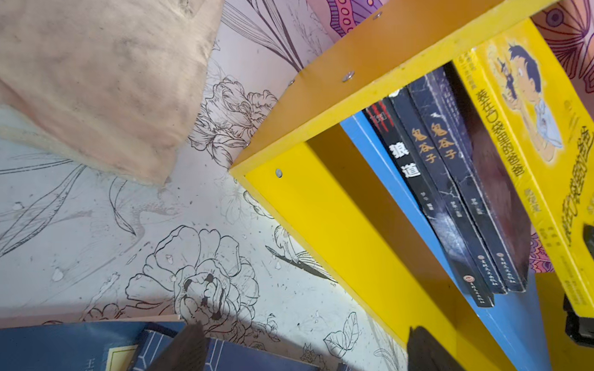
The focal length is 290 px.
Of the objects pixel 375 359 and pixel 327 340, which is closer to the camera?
pixel 327 340

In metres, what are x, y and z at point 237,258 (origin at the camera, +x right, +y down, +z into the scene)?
(-0.054, 0.062, 0.268)

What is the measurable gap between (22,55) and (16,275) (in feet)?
0.424

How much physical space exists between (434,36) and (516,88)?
8.6cm

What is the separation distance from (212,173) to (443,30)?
0.210 m

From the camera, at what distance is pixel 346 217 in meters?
0.376

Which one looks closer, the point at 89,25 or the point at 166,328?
the point at 166,328

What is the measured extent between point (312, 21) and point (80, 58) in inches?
14.32

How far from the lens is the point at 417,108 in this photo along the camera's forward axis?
0.183 meters

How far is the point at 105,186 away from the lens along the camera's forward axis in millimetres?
210

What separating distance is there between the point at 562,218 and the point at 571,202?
2.3cm

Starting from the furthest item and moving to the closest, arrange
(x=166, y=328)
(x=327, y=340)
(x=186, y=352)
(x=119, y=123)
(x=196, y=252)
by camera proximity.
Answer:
(x=327, y=340) > (x=196, y=252) > (x=119, y=123) > (x=166, y=328) > (x=186, y=352)

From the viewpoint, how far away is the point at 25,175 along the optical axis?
0.181 m

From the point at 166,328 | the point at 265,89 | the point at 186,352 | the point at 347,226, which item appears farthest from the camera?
the point at 347,226

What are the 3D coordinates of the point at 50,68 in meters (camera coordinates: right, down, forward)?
(-0.165, -0.074, 0.196)

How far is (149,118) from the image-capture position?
0.232 m

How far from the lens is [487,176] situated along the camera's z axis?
210mm

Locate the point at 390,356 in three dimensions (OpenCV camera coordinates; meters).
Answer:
(0.126, 0.215, 0.388)

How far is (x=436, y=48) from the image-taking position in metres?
0.148

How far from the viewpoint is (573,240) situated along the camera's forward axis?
197 millimetres

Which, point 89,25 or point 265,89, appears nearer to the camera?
point 89,25

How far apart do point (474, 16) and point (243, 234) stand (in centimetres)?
23.2

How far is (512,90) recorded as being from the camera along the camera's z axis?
0.186m
